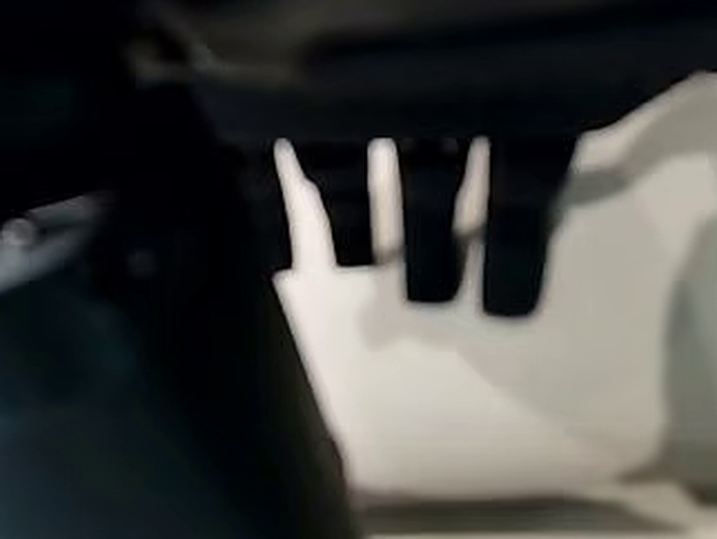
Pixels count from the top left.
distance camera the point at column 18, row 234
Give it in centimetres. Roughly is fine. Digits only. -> 6
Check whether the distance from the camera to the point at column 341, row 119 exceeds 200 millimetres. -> Nope
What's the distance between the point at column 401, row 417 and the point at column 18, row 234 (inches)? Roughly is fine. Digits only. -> 7
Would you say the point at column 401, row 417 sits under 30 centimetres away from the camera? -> Yep
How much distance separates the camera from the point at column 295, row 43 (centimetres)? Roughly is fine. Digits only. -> 6
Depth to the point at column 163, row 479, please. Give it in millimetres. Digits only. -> 63
